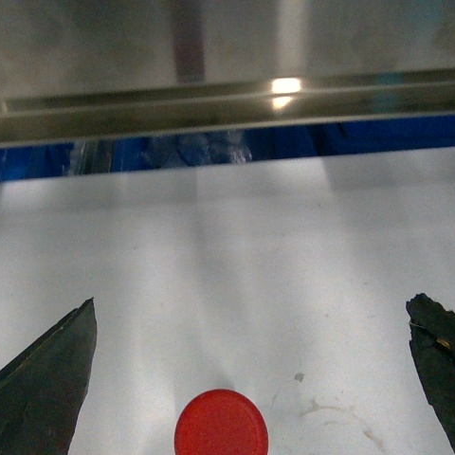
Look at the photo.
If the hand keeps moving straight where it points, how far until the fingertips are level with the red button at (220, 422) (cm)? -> 2.2 centimeters
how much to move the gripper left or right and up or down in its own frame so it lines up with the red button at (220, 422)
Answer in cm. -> 0.6 centimeters to the left, 7.6 centimeters down
